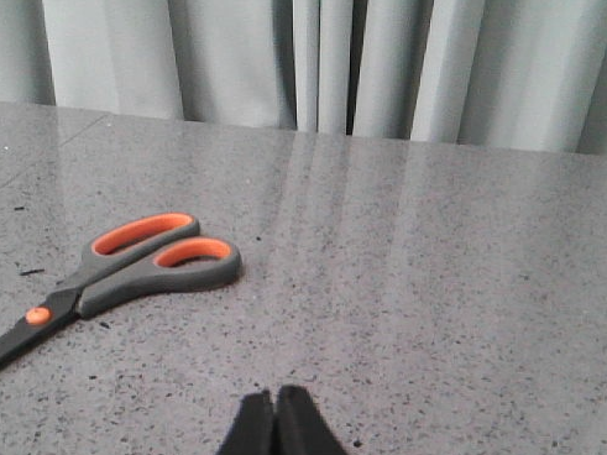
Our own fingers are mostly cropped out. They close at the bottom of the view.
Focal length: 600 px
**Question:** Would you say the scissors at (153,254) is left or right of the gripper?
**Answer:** left

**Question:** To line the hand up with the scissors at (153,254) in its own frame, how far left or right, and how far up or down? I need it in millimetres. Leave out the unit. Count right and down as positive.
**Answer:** [-63, 33]

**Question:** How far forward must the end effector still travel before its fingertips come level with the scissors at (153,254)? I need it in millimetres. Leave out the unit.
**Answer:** 206

